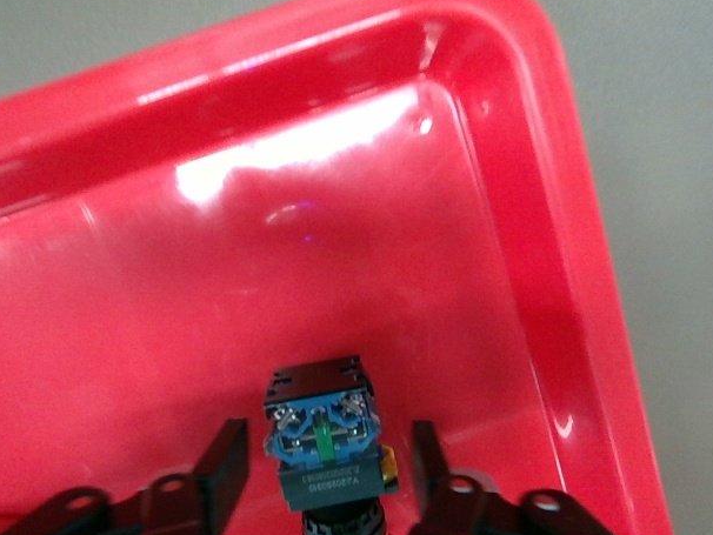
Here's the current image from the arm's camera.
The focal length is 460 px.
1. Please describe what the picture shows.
A wrist camera looks down into a glossy red tray on a grey surface, with a small blue and black electrical component between two black gripper fingers at the bottom.
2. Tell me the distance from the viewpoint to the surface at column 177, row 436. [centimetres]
16.7 centimetres or so.
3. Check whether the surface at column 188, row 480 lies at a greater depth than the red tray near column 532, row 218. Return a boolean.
false
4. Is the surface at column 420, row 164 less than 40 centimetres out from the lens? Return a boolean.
true
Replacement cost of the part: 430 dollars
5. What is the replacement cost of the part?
430 dollars
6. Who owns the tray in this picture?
The photo doesn't show who owns the tray, so I can't tell.
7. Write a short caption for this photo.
A small electrical part sits between two black gripper fingers over a shiny tray.
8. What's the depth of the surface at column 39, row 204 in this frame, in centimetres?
About 14.8 centimetres.
